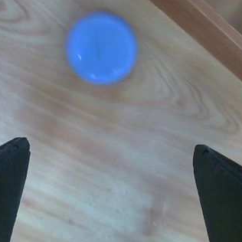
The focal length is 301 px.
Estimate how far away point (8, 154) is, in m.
0.124
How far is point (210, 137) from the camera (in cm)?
24.4
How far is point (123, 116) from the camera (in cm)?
23.1
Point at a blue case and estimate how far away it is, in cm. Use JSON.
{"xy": [100, 47], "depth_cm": 20.0}
